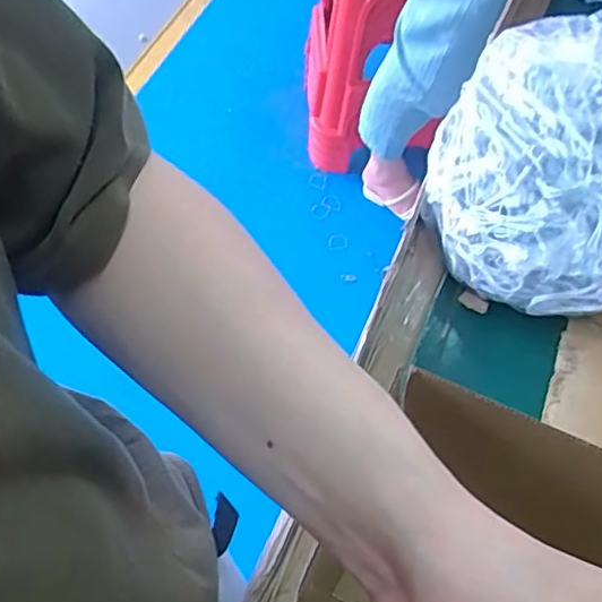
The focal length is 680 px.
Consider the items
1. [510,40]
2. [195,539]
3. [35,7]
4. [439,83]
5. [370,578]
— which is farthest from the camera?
[439,83]

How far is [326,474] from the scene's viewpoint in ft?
0.759

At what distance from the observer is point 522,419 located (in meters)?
0.417

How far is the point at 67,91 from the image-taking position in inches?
9.90

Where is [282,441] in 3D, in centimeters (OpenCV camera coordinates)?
(-0.7, 5.1, 24.1)

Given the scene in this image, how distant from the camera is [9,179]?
9.54 inches

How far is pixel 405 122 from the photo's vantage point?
1420 millimetres

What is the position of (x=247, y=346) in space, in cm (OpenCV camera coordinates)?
(-2.0, 1.8, 25.6)

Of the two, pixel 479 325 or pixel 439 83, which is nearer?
pixel 479 325

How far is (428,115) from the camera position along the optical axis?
4.495ft

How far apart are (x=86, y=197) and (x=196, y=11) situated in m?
1.991

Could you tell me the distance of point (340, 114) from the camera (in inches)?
64.50

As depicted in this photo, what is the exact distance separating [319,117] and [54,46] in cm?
149.0

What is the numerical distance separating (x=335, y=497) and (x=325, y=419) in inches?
1.05

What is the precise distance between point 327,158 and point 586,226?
1.144 meters

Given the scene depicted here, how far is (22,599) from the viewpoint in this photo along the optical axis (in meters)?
0.192

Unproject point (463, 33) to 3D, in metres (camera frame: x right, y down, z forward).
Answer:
(0.273, -0.449, 1.170)

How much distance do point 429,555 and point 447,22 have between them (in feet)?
3.738

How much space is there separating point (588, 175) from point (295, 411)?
1.724 ft

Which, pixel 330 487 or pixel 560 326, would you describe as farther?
pixel 560 326

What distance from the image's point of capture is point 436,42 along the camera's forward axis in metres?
1.229

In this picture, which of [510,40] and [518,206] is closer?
[518,206]

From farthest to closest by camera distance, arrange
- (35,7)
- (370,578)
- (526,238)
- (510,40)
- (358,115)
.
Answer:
(358,115) > (510,40) > (526,238) > (35,7) > (370,578)
